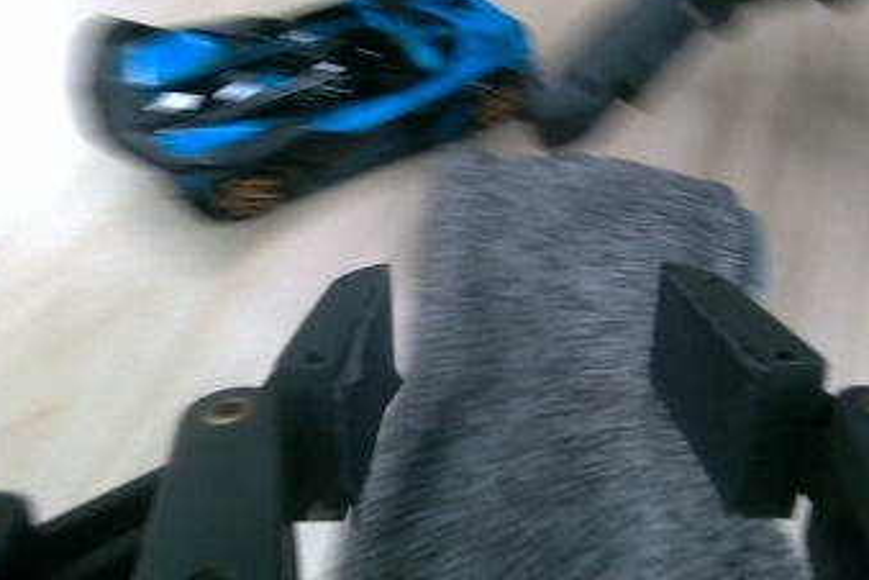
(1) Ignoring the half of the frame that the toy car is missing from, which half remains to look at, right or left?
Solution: left
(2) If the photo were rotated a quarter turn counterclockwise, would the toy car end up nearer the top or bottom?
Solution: bottom
